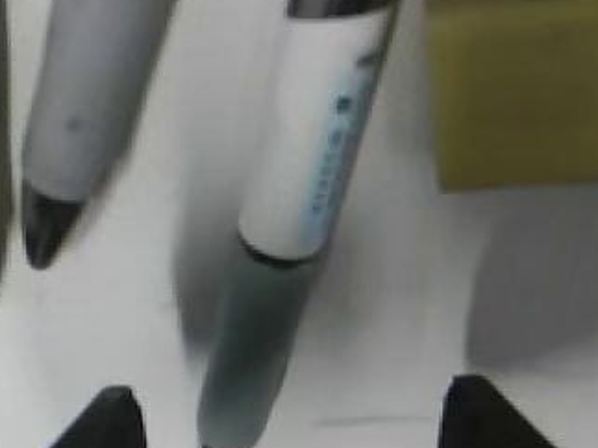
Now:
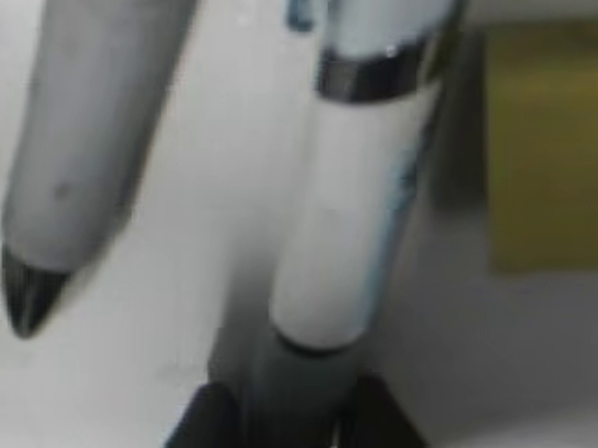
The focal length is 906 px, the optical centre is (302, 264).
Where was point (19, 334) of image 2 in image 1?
[35, 265]
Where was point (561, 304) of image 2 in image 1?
[507, 231]
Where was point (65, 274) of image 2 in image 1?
[76, 205]
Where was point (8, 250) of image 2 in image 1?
[27, 183]
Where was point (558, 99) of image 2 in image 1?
[484, 31]
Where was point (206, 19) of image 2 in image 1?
out of view
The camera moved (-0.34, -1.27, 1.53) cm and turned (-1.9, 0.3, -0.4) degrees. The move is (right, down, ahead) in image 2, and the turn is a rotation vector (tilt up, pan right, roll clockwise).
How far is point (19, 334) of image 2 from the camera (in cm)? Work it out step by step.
Match in image 1: (35, 265)
Lens distortion: small
Without the rotation = (35, 265) rotated by (1.9, -0.3, 0.4) degrees = (30, 233)
Disparity in y = 233 - 334 = -101 px
Pixels from centre = 233 - 264 = -31 px
Depth = (focal length × move down - pixels from centre × move ahead) / disparity = (906 × (-1.27) - (-31) × 1.53) / (-101) = (-1150.62 - (-47.43)) / (-101) = -1103.19 / (-101) = 10.9 cm
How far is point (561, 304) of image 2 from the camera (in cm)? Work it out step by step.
Match in image 1: (507, 231)
Lens distortion: small
Without the rotation = (507, 231) rotated by (1.9, -0.3, 0.4) degrees = (503, 202)
Disparity in y = 202 - 304 = -102 px
Pixels from centre = 202 - 264 = -62 px
Depth = (focal length × move down - pixels from centre × move ahead) / disparity = (906 × (-1.27) - (-62) × 1.53) / (-102) = (-1150.62 - (-94.86)) / (-102) = -1055.76 / (-102) = 10.4 cm
